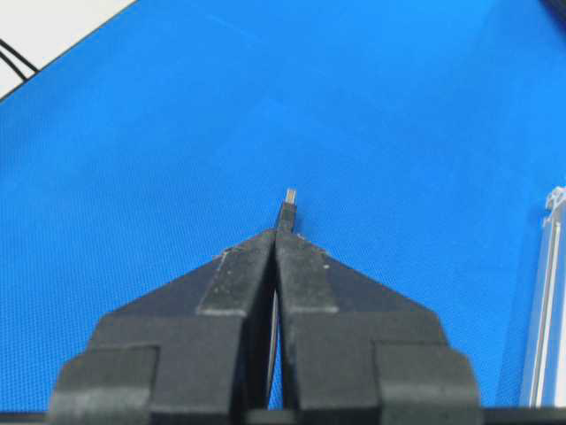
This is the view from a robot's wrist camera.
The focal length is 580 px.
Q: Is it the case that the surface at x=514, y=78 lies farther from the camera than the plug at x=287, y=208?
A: yes
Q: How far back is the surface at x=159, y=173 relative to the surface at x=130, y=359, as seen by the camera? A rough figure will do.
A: 20 cm
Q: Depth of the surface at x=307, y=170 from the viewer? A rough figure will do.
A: 31 cm
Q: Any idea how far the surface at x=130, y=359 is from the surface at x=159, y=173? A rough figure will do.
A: 21 cm
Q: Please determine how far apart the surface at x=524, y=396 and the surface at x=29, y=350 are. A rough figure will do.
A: 21 cm
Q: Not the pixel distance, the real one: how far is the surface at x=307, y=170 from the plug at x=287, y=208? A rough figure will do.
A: 4 cm
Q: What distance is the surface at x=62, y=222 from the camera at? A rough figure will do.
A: 25 cm
